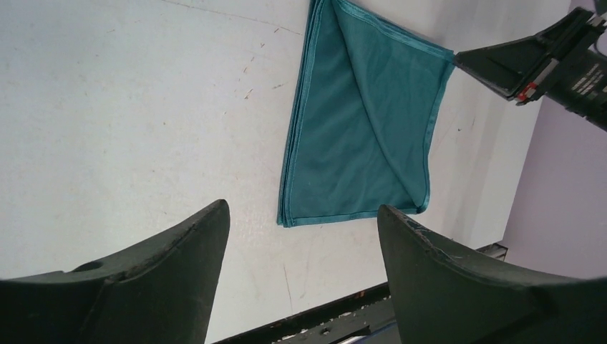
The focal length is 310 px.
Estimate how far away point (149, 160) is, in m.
0.23
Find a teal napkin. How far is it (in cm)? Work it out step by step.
Location: (376, 72)
Edges: (350, 219), (384, 20)
Apparent size = sqrt((384 - 350)**2 + (219 - 20)**2) = 202 px
True size ~ 23.3 cm
Depth = focal length * true size / apparent size = 310 * 23.3 / 202 = 35.8 cm
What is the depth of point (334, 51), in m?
0.31
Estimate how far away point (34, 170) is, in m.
0.19
